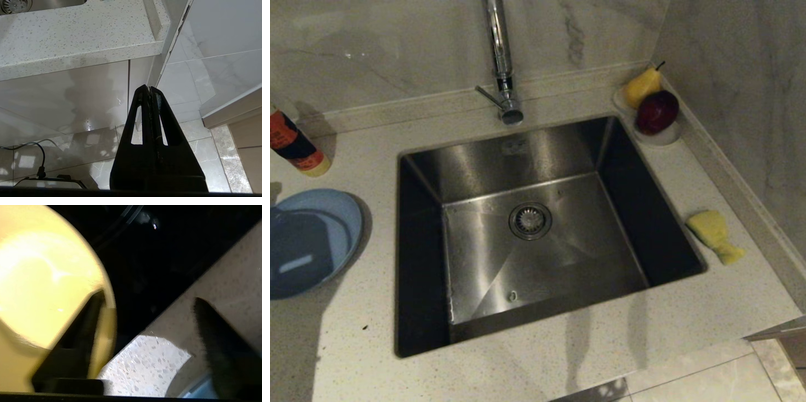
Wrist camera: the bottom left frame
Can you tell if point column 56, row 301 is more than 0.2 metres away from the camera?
no
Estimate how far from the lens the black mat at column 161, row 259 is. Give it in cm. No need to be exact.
approximately 13 centimetres
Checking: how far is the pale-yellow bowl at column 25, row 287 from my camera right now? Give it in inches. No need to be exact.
approximately 7 inches
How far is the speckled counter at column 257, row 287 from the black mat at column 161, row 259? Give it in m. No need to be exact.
approximately 0.07 metres
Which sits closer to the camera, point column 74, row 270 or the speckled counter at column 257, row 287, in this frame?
the speckled counter at column 257, row 287
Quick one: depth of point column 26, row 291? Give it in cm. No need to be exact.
approximately 17 centimetres
